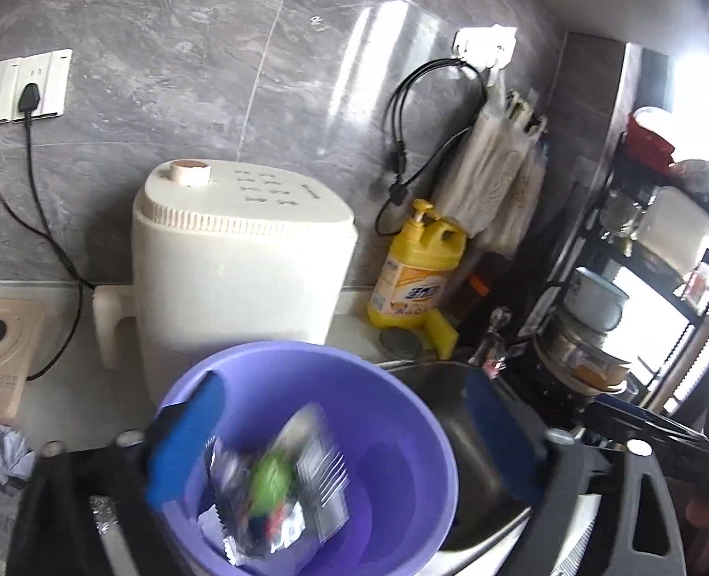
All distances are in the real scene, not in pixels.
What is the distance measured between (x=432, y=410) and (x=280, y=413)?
17.74 inches

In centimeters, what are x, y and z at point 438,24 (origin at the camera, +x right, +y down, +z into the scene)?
(13.8, -41.7, 36.2)

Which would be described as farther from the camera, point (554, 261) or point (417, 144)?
point (554, 261)

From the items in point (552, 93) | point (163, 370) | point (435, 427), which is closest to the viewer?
point (435, 427)

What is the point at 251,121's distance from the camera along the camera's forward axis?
0.357 meters

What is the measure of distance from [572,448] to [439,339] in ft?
1.716

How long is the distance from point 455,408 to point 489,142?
51.6cm

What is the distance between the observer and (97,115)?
0.250 metres

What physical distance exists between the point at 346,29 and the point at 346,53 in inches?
1.54

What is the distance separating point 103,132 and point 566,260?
803 millimetres

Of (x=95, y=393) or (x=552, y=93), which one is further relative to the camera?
(x=552, y=93)

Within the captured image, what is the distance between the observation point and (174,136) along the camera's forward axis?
32.0cm

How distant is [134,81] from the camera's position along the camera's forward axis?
0.828 feet

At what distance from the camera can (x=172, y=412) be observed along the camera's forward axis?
0.080 metres

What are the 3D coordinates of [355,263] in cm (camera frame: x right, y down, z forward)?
(0.2, -4.4, 56.8)

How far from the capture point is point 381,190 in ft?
1.654

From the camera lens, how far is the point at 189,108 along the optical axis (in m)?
0.309

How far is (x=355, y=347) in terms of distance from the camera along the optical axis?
52.7 centimetres

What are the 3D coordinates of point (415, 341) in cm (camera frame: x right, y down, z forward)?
(11.2, 9.7, 56.9)

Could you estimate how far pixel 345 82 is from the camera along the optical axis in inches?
14.82

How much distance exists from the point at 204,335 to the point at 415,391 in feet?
1.483

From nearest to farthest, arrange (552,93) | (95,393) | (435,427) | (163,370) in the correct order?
1. (435,427)
2. (163,370)
3. (95,393)
4. (552,93)

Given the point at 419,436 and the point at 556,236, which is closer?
the point at 419,436
